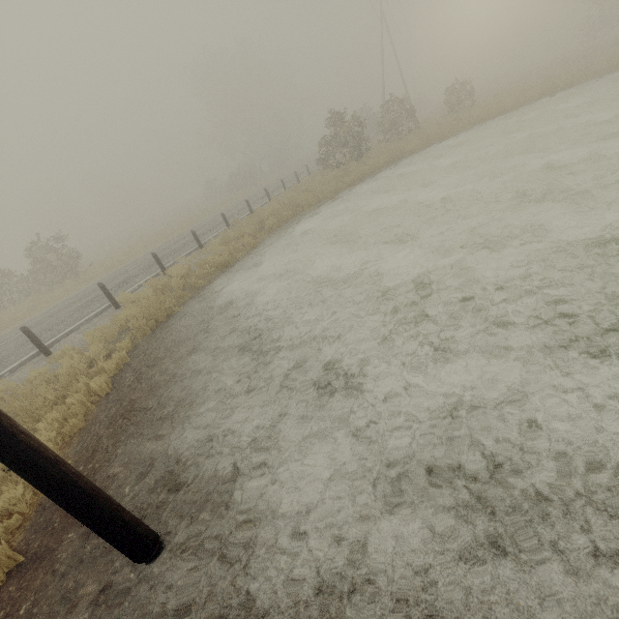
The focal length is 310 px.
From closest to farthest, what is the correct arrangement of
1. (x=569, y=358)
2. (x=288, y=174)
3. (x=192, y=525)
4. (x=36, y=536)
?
(x=192, y=525) → (x=569, y=358) → (x=36, y=536) → (x=288, y=174)

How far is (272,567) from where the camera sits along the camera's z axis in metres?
2.72

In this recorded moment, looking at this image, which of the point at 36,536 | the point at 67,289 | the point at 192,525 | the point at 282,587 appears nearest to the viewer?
the point at 282,587

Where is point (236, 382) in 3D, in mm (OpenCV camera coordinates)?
(-1235, 1235, 5234)

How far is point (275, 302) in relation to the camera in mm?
7516

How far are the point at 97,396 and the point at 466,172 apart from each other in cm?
1349

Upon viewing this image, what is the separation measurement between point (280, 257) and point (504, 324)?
7498 millimetres

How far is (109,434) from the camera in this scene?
5.13 meters

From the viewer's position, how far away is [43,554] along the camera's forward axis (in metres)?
3.57

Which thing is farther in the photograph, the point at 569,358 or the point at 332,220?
the point at 332,220

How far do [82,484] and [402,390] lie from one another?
3.52 meters

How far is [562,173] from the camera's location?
8312 mm

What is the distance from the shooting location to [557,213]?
6547mm

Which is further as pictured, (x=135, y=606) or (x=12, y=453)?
(x=135, y=606)

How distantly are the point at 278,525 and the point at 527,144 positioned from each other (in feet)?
50.0

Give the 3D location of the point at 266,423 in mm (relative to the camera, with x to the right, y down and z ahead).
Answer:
(-586, 1546, 4211)

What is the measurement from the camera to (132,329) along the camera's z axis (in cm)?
890

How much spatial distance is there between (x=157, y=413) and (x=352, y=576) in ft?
13.2

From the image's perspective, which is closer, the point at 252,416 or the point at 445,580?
the point at 445,580

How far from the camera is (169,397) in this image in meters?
5.49

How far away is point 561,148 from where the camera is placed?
10.2 meters

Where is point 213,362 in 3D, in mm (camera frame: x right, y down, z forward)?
(-1883, 1031, 6055)
